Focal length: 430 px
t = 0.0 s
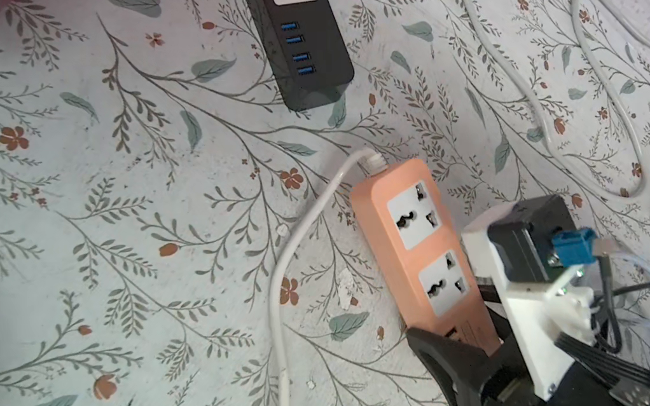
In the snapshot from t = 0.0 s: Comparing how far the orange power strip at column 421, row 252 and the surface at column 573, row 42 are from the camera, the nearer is the orange power strip at column 421, row 252.
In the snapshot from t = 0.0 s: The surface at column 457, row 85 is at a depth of 37.4 cm.
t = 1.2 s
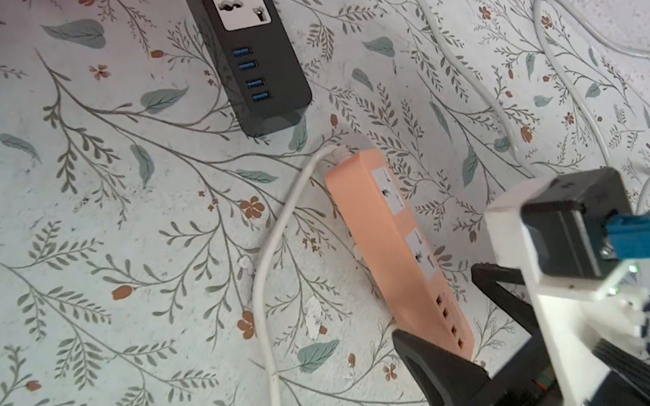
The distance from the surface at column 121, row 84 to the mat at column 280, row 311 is 17.3 cm.
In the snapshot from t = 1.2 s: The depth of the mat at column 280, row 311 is 29.4 cm.
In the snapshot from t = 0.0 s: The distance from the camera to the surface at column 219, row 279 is 28.3 cm.
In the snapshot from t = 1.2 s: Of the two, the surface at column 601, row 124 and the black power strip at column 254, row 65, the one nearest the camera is the black power strip at column 254, row 65.
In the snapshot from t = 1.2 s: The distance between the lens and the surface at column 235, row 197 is 30.5 cm.
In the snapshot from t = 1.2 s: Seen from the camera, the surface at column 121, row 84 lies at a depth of 30.3 cm.
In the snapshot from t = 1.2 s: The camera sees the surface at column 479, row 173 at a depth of 37.5 cm.
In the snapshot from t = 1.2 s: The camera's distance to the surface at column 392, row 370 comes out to 30.6 cm.
